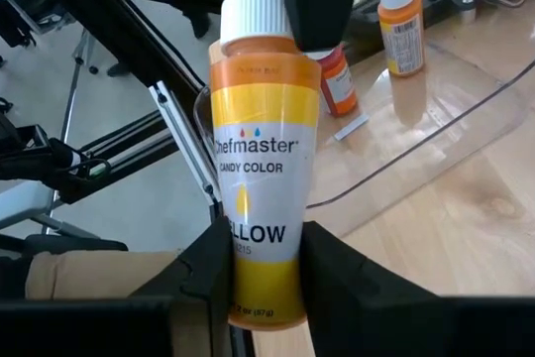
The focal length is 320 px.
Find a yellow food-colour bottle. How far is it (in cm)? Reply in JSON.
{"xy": [261, 170], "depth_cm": 8.5}
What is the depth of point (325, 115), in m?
0.360
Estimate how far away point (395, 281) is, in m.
0.064
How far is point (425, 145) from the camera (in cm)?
29.2
